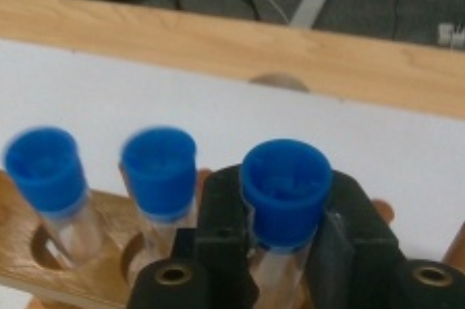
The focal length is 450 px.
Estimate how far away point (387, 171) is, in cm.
24.8
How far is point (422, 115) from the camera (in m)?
0.27
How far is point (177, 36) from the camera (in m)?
0.38
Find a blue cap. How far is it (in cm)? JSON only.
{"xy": [285, 166], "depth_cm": 7.6}
